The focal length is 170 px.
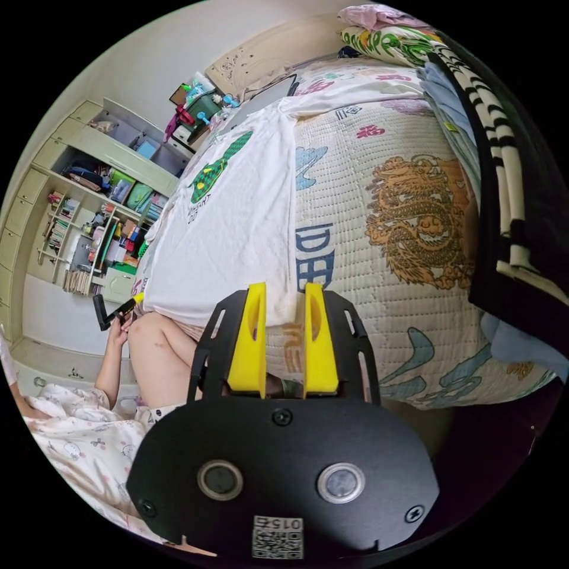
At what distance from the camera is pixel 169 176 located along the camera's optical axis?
2.561 metres

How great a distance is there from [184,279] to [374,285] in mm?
470

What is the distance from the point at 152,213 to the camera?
2.548 meters

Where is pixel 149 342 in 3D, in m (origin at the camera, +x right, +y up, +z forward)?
(-0.428, -0.163, 0.410)

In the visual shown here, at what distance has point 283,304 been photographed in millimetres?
245

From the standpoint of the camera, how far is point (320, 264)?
9.45 inches

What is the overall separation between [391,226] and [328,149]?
24.4 cm

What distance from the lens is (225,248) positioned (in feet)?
1.137

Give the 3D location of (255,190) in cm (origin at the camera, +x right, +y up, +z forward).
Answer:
(-6.7, 23.1, 34.0)

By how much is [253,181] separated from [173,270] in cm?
39.4

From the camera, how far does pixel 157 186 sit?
7.819 feet

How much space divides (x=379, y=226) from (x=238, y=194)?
34.3cm

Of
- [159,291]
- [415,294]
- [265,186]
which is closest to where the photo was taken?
[415,294]

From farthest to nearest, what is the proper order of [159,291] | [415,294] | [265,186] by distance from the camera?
[159,291] → [265,186] → [415,294]

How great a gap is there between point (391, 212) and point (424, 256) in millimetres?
78

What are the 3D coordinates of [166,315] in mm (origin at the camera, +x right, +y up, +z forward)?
(-407, -82, 488)

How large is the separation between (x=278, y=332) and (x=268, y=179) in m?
0.326

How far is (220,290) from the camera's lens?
1.072ft

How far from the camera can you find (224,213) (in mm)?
389

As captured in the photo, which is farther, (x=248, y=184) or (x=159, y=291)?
(x=159, y=291)

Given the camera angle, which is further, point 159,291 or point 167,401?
point 159,291

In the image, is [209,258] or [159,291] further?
[159,291]

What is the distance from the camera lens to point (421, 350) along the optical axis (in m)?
0.147
